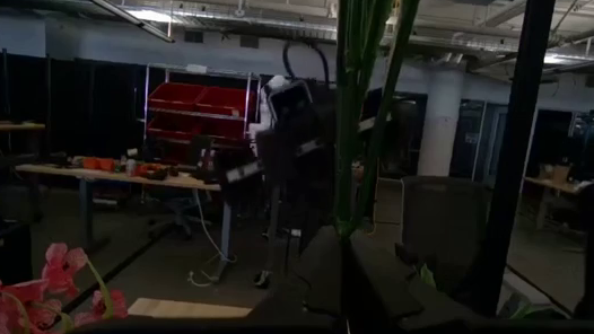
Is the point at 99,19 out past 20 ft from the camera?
no
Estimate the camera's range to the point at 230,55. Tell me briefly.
Approximately 16.0 ft.
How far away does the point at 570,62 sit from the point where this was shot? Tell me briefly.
Roughly 15.9 ft.
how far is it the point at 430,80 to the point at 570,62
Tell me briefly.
Somewhere around 6.1 ft.
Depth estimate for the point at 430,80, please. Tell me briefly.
Around 16.9 ft.
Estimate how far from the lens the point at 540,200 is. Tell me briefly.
Somewhere near 17.3 ft.
